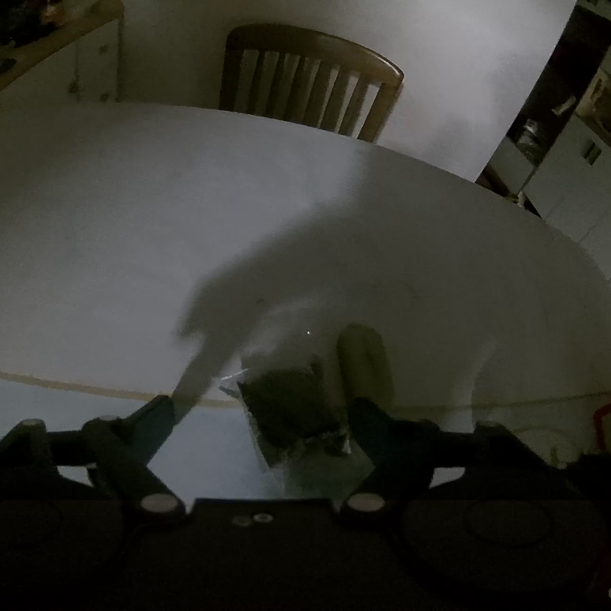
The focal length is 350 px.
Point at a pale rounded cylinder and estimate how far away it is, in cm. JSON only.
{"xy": [364, 362], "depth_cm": 18.1}
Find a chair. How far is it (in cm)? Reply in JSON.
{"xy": [309, 80], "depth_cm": 75.6}
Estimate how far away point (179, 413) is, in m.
0.161
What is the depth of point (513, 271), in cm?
29.4
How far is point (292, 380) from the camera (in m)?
0.171
